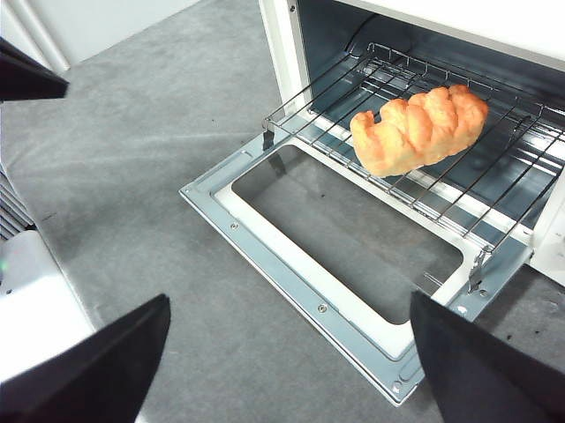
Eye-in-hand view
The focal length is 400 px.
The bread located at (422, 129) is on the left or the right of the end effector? right
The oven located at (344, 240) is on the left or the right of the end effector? right
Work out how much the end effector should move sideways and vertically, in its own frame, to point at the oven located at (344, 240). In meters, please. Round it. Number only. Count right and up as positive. (0.05, -0.10)
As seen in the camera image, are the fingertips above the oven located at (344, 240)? no
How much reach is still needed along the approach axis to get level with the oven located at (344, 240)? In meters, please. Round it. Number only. 0.25
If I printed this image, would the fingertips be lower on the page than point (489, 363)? no
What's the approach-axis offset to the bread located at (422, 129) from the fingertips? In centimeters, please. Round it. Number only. 20
